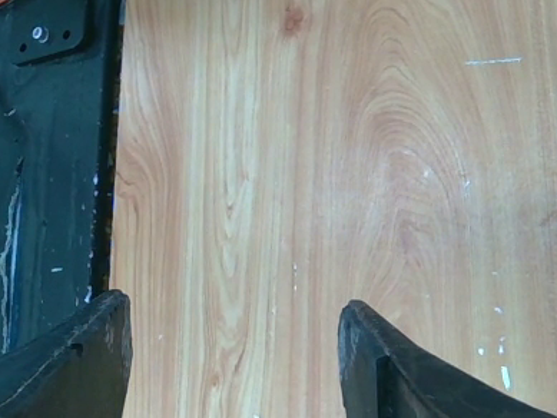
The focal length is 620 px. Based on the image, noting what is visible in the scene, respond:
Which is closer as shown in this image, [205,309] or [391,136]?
[391,136]

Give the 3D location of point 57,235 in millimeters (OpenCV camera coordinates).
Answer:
(-135, 16, 370)

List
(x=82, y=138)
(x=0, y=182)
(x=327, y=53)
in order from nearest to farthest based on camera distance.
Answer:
(x=327, y=53)
(x=82, y=138)
(x=0, y=182)

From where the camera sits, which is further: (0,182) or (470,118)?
(0,182)

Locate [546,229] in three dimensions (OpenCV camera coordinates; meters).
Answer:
(0.106, 0.008, 0.246)

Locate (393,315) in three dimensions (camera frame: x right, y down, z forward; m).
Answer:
(0.050, 0.047, 0.268)

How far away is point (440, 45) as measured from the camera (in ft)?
0.920

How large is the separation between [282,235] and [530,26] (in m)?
0.142

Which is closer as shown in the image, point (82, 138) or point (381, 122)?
point (381, 122)

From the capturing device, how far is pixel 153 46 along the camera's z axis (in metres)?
0.362

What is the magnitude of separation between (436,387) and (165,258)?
0.258 meters

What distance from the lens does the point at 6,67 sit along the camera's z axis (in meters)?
0.420

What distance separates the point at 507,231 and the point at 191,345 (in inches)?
6.41

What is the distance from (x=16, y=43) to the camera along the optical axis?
1.349 ft

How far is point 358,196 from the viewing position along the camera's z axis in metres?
0.286

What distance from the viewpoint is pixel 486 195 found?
0.851ft

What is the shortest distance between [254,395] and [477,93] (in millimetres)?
171

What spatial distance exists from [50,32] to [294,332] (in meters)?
0.254

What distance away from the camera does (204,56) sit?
0.344m

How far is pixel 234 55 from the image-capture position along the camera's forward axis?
0.334 metres

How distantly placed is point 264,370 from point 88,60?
22.3 cm

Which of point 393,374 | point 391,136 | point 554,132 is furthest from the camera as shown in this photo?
point 391,136

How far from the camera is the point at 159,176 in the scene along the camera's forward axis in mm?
343
